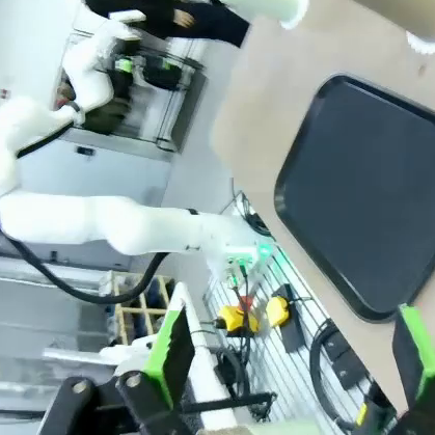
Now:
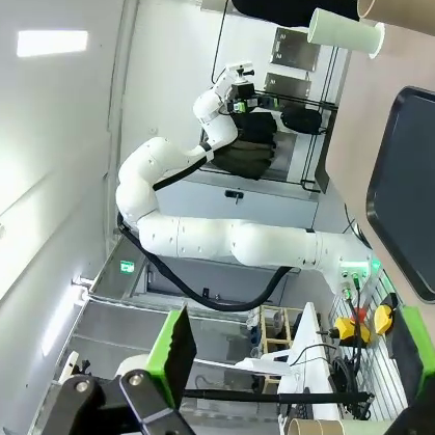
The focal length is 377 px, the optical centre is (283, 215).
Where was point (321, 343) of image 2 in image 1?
[199, 329]
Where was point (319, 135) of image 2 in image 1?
[176, 91]
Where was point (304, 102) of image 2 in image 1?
[165, 55]
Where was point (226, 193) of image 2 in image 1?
[78, 150]
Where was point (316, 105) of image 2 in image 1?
[177, 60]
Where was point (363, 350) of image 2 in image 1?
[252, 340]
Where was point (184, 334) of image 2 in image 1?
on the gripper
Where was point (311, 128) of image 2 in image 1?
[171, 84]
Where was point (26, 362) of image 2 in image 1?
out of view
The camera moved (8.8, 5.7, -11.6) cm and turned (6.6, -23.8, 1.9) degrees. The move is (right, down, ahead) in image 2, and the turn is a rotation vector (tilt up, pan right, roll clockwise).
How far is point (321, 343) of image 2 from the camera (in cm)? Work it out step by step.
Match in image 1: (199, 329)
Lens distortion: too large to triangulate
Depth by eye: about 117.1 cm
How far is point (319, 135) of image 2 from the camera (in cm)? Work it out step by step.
Match in image 1: (176, 91)
Lens distortion: too large to triangulate
Depth by eye: about 443.4 cm
